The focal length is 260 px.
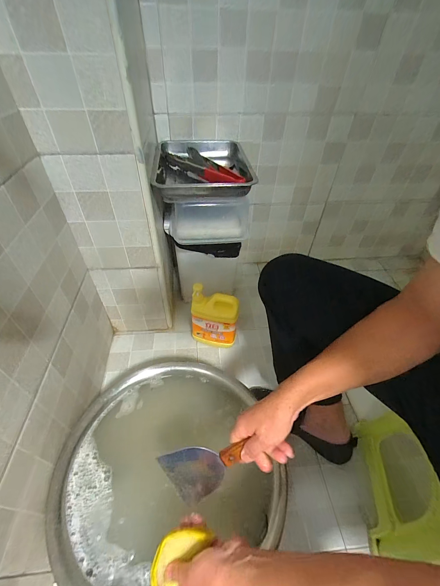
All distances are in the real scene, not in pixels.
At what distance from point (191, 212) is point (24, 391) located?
538 millimetres

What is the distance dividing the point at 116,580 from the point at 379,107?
1.288 metres

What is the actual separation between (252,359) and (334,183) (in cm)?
72.0

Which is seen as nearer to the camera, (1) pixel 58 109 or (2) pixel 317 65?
(1) pixel 58 109

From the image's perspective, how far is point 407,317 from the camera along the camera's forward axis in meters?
0.361

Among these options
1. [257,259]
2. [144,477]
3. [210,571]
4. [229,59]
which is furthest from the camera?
[257,259]

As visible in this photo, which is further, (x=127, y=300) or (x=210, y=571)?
(x=127, y=300)

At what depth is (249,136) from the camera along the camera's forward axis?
0.809 m

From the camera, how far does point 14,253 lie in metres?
0.433

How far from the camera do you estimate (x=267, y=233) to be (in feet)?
3.679

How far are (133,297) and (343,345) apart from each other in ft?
2.043

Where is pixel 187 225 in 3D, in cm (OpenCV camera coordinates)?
(-9.5, -19.7, 76.2)

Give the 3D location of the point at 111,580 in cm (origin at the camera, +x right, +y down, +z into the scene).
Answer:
(-18.2, 47.9, 42.3)

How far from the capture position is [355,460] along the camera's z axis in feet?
2.136

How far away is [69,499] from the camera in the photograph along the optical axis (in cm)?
48.8

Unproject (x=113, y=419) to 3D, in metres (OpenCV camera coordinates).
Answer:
(-0.248, 0.295, 0.596)

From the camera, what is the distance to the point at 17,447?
16.50 inches

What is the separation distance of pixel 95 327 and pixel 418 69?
1.176m

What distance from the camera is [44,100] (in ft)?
1.534

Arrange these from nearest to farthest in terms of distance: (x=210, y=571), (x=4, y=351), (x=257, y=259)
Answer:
(x=210, y=571), (x=4, y=351), (x=257, y=259)

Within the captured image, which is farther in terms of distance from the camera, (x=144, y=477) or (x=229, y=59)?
(x=229, y=59)

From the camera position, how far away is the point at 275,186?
0.954 m

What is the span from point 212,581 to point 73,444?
0.373 m
